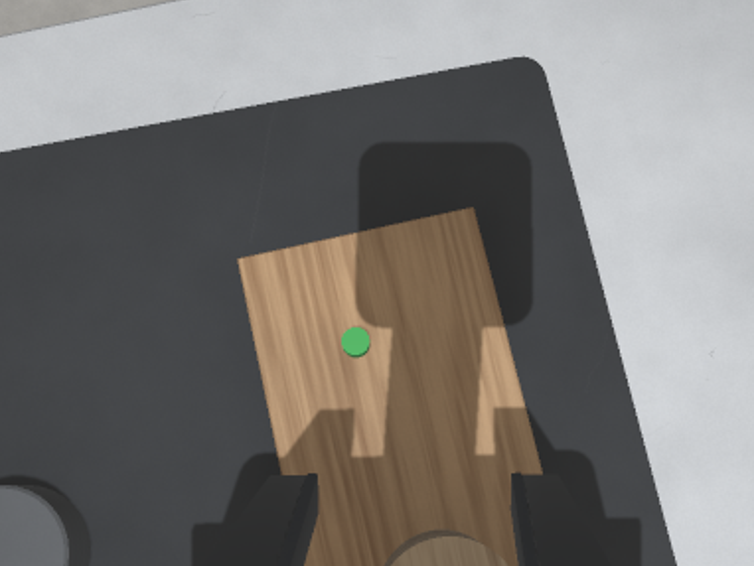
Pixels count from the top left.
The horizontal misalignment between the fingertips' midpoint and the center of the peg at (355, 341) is 4.8 cm.
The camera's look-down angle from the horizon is 78 deg.
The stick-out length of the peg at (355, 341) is 0.6 cm.
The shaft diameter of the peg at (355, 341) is 0.9 cm.
